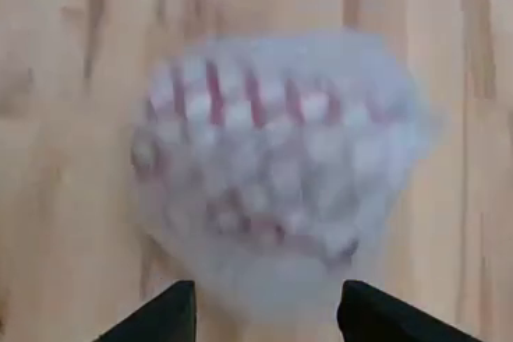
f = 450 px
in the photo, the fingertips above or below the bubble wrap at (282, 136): below
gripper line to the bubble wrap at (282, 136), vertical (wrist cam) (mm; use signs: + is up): 27
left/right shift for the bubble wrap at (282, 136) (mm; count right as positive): 9
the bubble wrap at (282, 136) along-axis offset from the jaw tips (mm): 77
